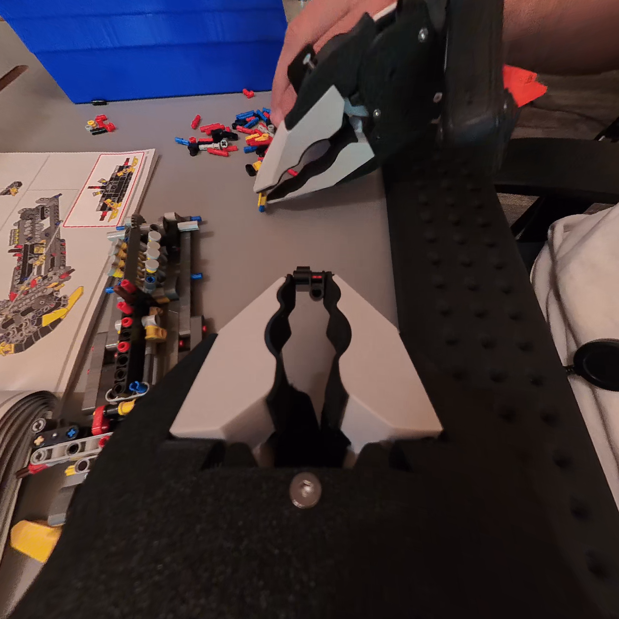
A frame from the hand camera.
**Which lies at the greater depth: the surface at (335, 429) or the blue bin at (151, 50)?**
blue bin at (151, 50)

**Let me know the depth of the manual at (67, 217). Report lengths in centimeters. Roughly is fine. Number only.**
24

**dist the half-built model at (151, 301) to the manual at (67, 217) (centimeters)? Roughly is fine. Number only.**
15

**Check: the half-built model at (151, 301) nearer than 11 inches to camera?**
yes

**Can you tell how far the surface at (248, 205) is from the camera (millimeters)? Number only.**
253

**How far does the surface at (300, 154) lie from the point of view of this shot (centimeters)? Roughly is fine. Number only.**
20

